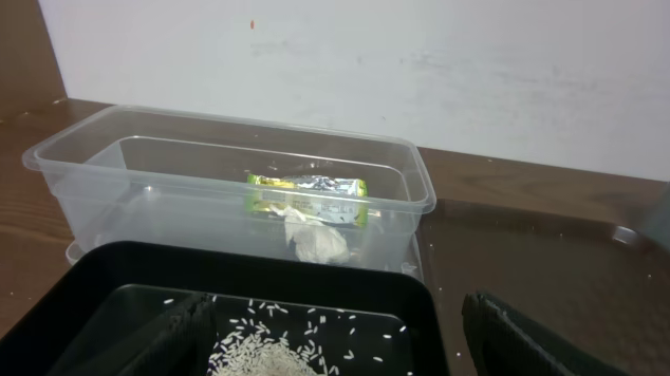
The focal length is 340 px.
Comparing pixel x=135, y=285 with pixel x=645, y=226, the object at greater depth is pixel x=645, y=226.
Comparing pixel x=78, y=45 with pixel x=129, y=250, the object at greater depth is pixel x=78, y=45.
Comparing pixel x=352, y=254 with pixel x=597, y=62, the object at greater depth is pixel x=597, y=62.
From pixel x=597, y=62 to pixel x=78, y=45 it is 81.0 cm.
